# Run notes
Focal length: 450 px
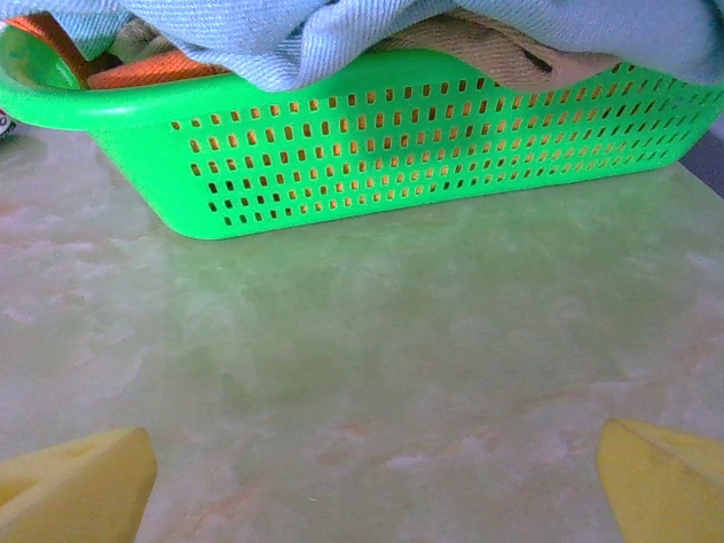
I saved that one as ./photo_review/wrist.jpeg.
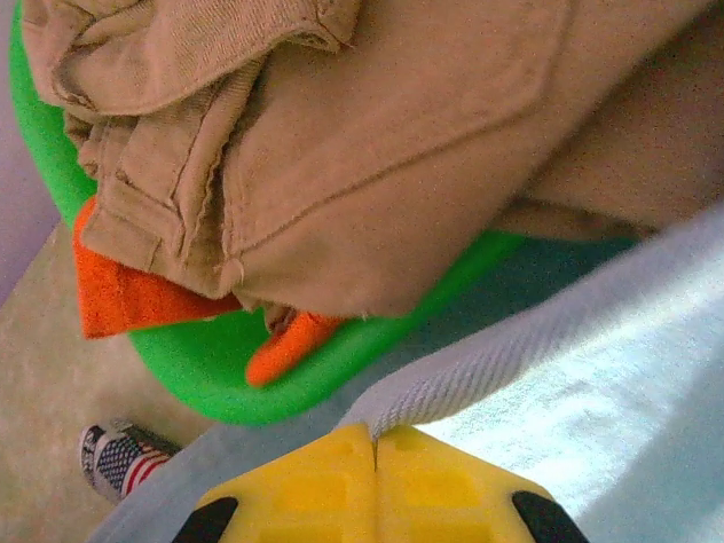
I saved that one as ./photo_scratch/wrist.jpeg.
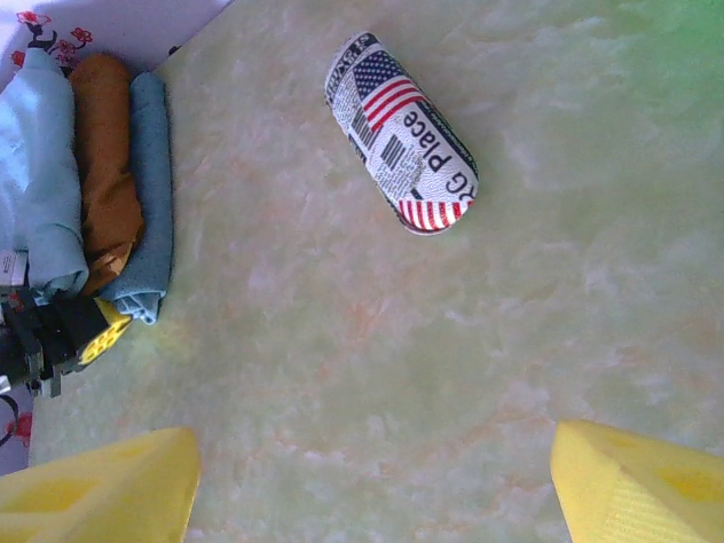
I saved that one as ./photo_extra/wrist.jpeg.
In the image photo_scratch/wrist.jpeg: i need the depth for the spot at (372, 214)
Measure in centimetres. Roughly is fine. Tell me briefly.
It's about 13 centimeters away.
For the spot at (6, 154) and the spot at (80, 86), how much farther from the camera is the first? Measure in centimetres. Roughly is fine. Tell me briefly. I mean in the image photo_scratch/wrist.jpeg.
Close to 14 centimeters.
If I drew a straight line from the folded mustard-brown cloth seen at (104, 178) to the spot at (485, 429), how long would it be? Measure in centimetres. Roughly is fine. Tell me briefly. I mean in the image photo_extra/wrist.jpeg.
I get 42 centimeters.
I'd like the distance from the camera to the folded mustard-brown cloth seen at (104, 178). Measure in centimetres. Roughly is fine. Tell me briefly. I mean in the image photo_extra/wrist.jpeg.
The camera is 45 centimeters from the folded mustard-brown cloth seen at (104, 178).
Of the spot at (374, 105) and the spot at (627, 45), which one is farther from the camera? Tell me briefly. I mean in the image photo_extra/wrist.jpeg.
the spot at (374, 105)
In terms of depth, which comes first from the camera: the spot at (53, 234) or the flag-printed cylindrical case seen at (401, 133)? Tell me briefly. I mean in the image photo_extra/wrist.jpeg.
Looks like the flag-printed cylindrical case seen at (401, 133).
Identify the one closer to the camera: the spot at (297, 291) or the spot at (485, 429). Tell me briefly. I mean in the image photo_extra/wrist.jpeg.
It's the spot at (485, 429).
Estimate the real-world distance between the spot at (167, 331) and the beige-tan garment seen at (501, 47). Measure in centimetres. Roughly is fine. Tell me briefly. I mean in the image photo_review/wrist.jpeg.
Close to 17 centimeters.
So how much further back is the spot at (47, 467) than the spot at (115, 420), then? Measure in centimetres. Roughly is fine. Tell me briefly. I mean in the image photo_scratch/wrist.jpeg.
It's 6 centimeters deeper.
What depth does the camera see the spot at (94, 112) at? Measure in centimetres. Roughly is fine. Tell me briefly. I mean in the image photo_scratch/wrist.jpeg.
18 centimeters.
